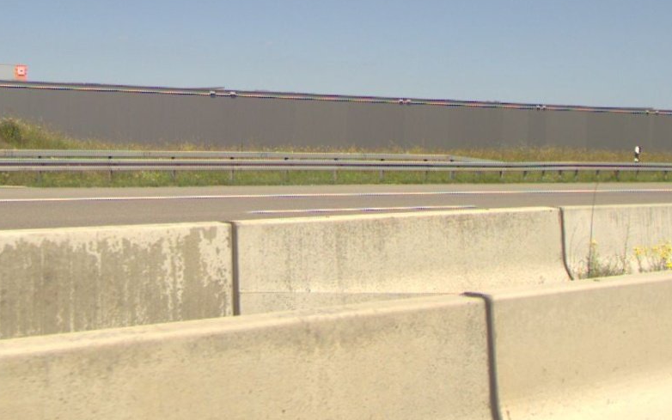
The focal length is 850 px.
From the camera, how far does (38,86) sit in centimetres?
6391

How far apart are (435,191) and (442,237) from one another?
48.1ft

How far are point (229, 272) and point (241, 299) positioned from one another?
0.62 feet

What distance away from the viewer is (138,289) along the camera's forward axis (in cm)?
530

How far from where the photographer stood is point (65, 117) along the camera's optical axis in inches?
2592

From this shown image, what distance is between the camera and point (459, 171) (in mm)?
31174

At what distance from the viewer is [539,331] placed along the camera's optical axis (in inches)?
161

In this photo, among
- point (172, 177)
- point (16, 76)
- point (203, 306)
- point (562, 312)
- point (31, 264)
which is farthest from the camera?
point (16, 76)

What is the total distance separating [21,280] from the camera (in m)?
4.73

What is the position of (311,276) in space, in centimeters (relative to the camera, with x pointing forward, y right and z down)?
(620, -19, 45)

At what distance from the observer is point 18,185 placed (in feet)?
62.6

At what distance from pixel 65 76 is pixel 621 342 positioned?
65.9 metres

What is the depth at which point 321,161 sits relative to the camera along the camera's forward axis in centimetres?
2718

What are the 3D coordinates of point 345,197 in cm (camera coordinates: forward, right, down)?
(1851, 15, -27)

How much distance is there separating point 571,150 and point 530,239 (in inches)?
1432

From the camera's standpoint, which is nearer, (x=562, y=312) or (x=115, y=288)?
(x=562, y=312)

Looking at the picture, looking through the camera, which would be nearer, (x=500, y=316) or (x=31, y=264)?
(x=500, y=316)

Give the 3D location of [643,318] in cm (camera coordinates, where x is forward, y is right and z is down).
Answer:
(460, 149, 50)

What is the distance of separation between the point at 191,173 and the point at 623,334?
69.0 ft

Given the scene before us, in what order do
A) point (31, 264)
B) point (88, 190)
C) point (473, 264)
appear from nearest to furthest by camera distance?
point (31, 264)
point (473, 264)
point (88, 190)

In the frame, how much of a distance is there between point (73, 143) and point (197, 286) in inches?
838

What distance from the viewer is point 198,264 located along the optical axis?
5567 millimetres

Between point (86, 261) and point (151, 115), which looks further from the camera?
point (151, 115)
